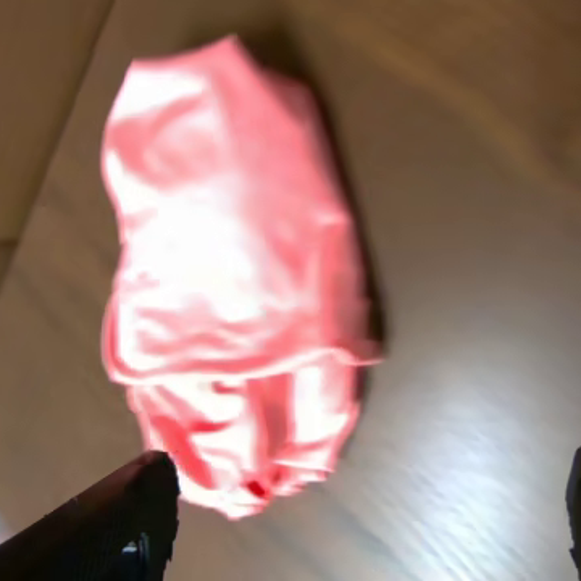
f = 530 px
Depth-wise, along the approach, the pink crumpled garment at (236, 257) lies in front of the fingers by 0.139 meters.
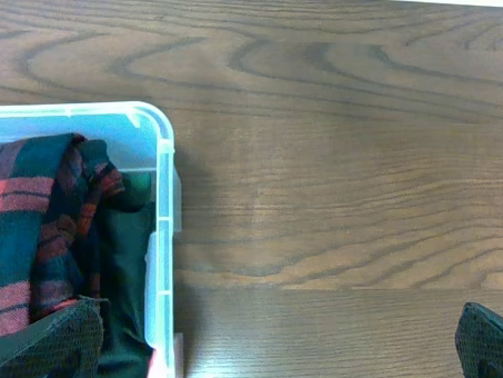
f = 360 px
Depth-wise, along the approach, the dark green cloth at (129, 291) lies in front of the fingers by 0.141 meters.
